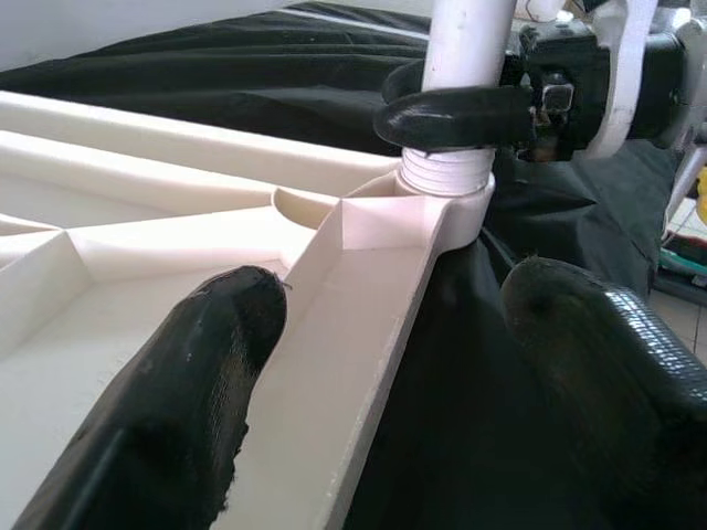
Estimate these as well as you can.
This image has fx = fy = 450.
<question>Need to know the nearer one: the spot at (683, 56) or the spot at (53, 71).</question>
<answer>The spot at (683, 56).</answer>
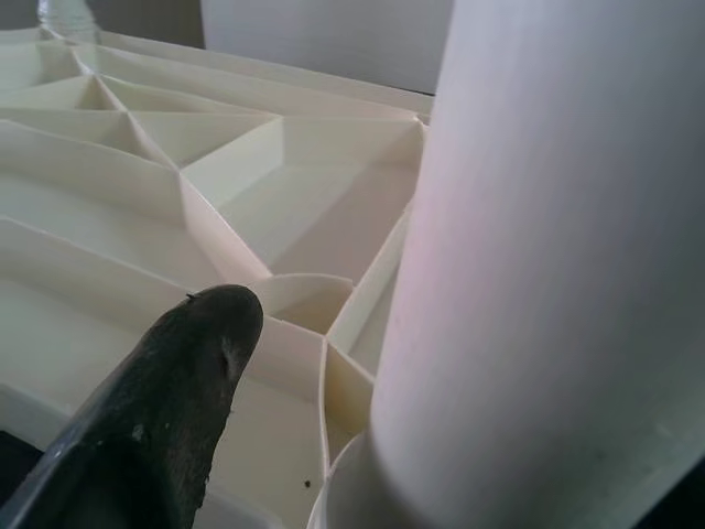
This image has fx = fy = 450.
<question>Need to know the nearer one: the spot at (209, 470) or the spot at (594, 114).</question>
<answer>The spot at (594, 114).</answer>
